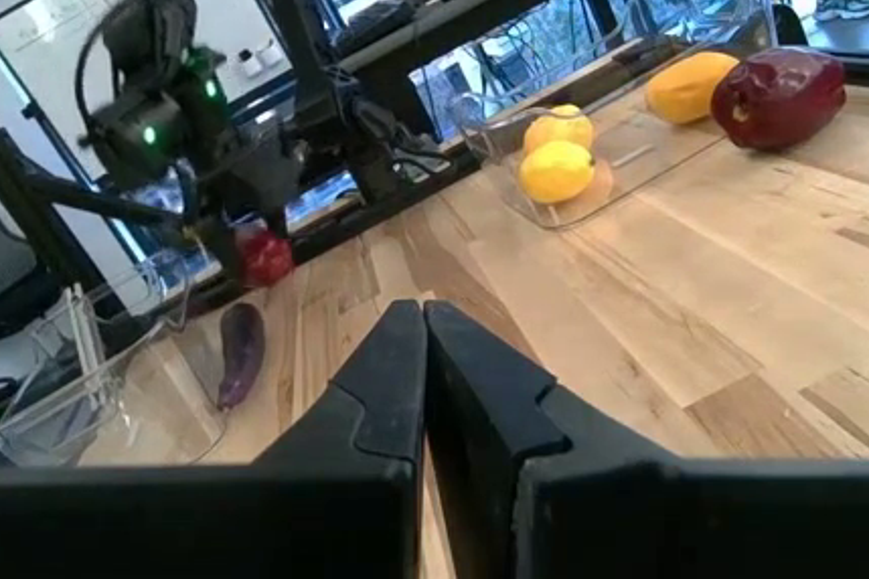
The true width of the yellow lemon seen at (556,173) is 6 centimetres.
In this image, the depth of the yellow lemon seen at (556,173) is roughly 54 centimetres.
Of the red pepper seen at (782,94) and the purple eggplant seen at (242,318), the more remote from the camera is the purple eggplant.
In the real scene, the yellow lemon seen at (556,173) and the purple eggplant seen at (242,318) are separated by 33 centimetres, point to point.
